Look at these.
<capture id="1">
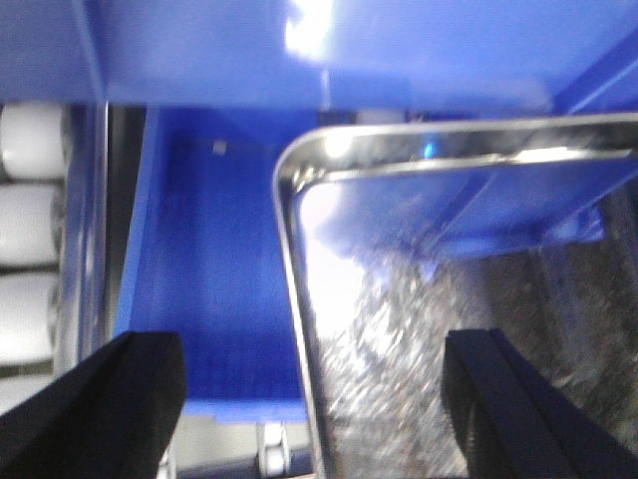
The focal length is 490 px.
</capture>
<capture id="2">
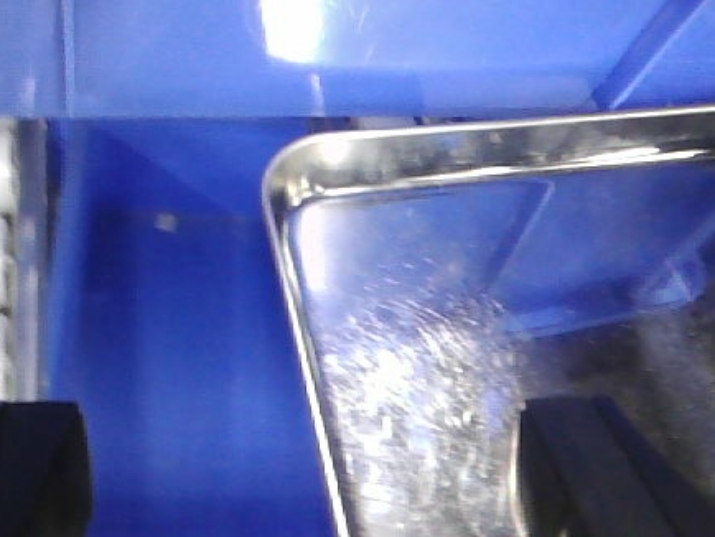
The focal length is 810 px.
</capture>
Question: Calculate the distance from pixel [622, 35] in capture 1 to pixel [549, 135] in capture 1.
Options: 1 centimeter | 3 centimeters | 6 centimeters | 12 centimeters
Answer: 6 centimeters

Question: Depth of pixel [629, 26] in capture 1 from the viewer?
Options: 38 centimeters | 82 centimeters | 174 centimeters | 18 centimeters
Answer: 18 centimeters

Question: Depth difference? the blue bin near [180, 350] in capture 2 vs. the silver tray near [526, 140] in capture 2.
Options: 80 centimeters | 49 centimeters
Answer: 49 centimeters

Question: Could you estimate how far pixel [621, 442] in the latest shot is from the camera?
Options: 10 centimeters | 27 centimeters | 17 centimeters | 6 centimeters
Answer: 10 centimeters

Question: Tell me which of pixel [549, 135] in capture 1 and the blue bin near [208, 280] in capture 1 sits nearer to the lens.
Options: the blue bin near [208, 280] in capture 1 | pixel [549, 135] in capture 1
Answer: pixel [549, 135] in capture 1

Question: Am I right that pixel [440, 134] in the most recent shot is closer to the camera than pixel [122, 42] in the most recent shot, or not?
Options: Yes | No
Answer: No

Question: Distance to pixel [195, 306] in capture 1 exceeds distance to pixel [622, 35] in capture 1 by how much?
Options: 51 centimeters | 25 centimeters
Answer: 51 centimeters

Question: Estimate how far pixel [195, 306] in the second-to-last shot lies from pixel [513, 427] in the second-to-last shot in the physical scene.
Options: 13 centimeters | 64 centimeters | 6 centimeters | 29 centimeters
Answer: 64 centimeters

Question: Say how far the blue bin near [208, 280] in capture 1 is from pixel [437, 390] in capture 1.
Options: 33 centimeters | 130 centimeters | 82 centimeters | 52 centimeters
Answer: 52 centimeters

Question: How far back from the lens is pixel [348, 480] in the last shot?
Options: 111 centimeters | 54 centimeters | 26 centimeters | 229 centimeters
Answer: 26 centimeters

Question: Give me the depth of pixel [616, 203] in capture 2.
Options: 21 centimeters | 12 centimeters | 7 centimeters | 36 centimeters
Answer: 36 centimeters

